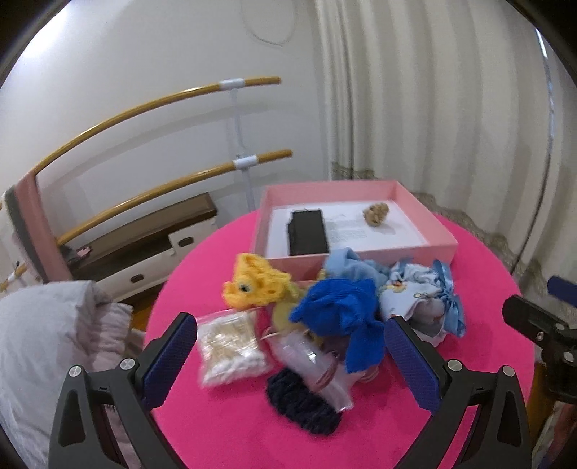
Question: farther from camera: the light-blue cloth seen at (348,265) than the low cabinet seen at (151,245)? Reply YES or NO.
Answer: NO

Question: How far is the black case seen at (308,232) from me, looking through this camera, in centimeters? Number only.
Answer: 36.7

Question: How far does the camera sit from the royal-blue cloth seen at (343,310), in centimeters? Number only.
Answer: 18.5

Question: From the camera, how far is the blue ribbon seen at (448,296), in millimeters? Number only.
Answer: 188

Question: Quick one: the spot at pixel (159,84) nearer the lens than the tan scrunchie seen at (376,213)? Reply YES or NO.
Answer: NO

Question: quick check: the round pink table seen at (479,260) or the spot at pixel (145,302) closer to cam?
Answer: round pink table seen at (479,260)

